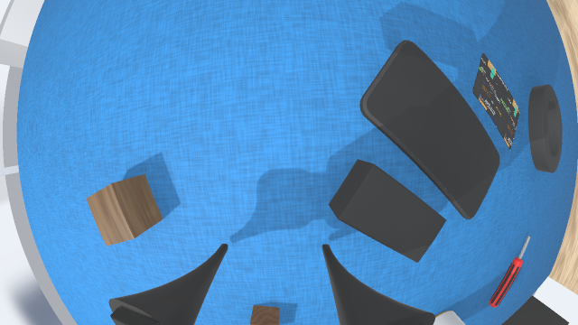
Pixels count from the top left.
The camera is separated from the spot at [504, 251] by 14 cm.
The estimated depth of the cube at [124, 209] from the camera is 9 cm.
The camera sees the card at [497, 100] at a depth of 12 cm.
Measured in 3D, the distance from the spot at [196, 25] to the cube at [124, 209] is 13 cm.
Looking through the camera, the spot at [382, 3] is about 11 cm away.
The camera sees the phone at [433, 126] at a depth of 11 cm.
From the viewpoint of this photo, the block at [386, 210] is 10 cm away.
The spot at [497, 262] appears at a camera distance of 14 cm.
